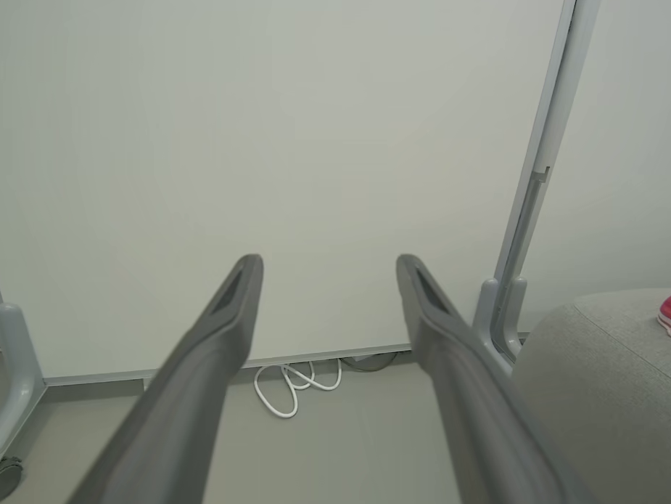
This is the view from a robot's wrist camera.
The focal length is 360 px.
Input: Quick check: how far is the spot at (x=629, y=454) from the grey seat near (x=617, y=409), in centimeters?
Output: roughly 5.0 cm
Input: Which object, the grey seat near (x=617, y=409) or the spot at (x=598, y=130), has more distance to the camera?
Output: the spot at (x=598, y=130)
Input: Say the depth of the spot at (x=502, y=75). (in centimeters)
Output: roughly 61.9 cm
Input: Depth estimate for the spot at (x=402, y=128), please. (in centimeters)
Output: roughly 62.2 cm
